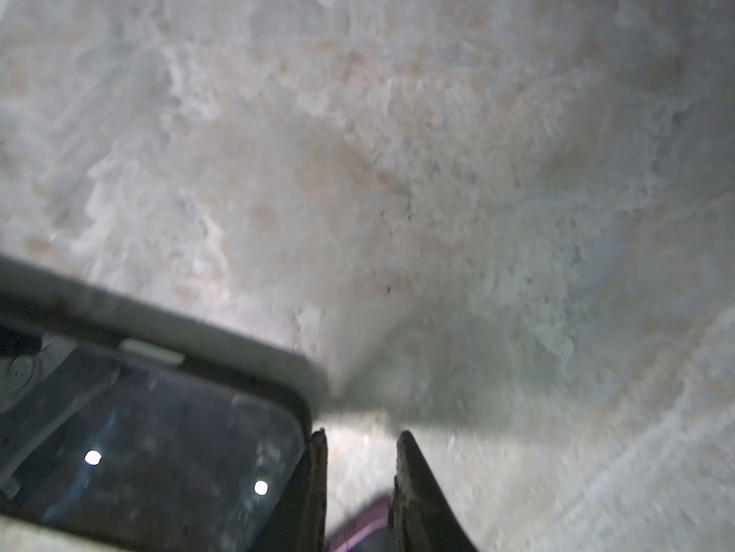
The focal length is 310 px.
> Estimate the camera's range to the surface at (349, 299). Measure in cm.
9.6 cm
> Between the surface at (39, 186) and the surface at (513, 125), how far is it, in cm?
13.6 cm
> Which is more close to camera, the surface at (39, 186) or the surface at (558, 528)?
the surface at (39, 186)
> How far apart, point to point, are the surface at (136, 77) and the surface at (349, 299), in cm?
8.2 cm
